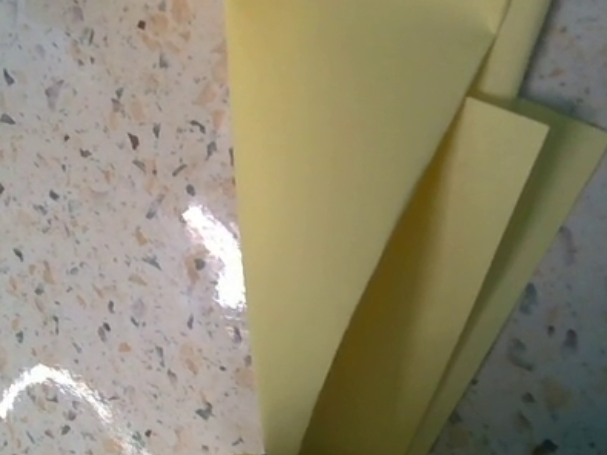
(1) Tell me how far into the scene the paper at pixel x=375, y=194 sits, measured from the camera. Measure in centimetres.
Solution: 7.9 centimetres
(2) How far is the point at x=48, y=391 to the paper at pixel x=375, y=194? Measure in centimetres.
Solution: 8.0 centimetres
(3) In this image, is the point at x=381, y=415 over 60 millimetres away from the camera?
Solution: yes
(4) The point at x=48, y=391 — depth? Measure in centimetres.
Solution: 11.6 centimetres
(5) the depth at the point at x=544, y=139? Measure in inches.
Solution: 2.9 inches
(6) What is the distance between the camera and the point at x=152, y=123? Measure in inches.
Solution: 3.8 inches
